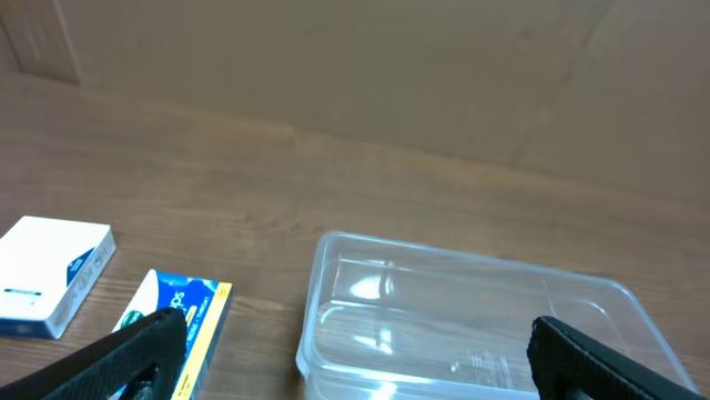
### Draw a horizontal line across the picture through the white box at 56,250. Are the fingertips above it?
No.

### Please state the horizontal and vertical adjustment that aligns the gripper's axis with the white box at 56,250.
27.9 cm to the left, 11.5 cm down.

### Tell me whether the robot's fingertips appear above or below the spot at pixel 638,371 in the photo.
Above.

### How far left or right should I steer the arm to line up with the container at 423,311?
7.7 cm to the right.

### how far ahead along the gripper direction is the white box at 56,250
20.6 cm.

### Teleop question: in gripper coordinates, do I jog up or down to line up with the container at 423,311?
Down.

